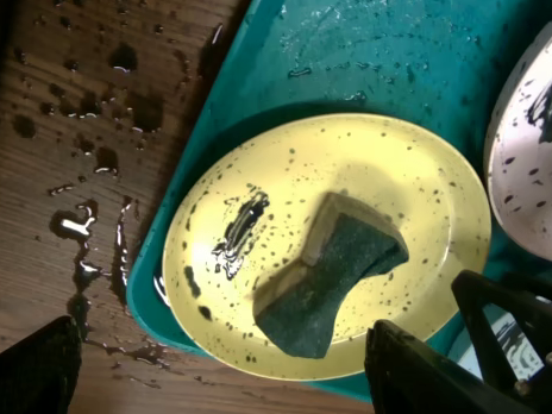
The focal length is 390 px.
Is it true that the part of the yellow-green plate at column 369, row 157 is anywhere but the left half of the image?
Answer: yes
Is it true that the part of the tray at column 403, row 51 is anywhere but the right half of the image?
Answer: no
